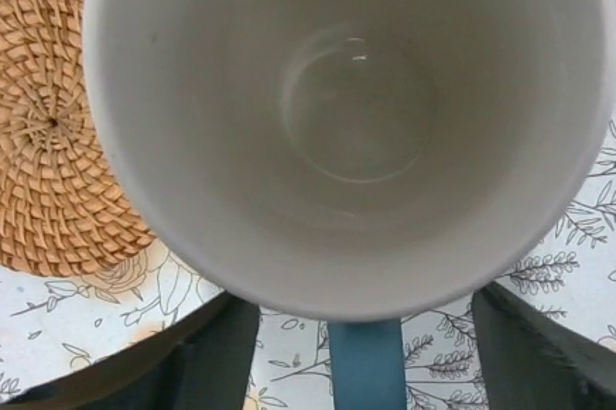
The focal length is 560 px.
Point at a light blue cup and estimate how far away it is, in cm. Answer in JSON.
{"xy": [352, 77], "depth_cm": 17.0}
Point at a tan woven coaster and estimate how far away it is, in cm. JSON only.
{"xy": [10, 168], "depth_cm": 19.1}
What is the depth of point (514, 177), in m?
0.097
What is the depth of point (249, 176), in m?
0.121
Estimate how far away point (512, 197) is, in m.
0.094
